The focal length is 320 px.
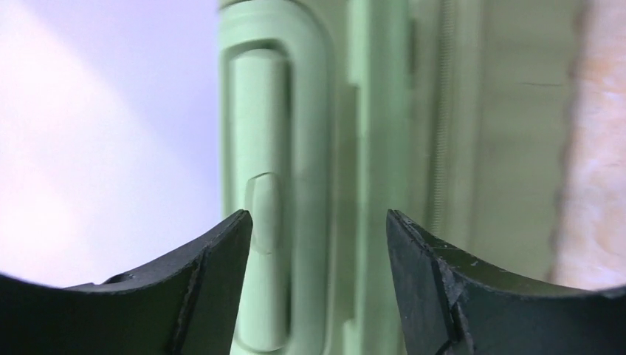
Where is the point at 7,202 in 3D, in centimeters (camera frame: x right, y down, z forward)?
(-56.1, 4.4, 57.0)

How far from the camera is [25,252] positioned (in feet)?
1.900

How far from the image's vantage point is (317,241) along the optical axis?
16.7cm

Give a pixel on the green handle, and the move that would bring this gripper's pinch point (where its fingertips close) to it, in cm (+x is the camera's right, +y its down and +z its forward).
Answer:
(269, 200), offset (-2.4, -0.8, 1.1)

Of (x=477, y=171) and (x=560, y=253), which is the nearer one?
(x=477, y=171)

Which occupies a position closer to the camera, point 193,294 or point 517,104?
point 193,294

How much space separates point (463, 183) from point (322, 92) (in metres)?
0.106

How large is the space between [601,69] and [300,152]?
0.215 meters

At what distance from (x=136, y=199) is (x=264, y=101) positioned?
0.565 metres

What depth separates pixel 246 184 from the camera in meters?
0.165

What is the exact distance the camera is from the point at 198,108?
638mm

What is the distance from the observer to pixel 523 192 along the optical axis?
223mm

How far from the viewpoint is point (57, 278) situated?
0.584m

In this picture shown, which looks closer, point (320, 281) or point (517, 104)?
point (320, 281)

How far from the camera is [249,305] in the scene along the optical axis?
17.1 cm

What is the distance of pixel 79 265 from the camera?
0.596 metres

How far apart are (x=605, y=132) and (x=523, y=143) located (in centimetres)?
5.3

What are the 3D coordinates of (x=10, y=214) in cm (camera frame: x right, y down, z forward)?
(-55.7, 6.7, 57.2)
